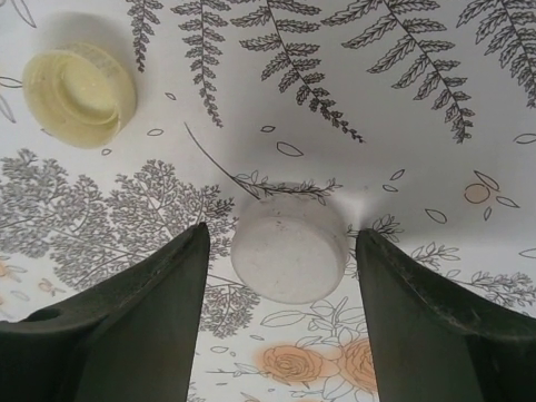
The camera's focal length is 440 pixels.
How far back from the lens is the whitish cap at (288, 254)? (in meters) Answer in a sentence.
The whitish cap at (288, 254) has a depth from the camera of 0.147 meters.
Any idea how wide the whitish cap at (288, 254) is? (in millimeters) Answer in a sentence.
The true width of the whitish cap at (288, 254) is 39 millimeters.
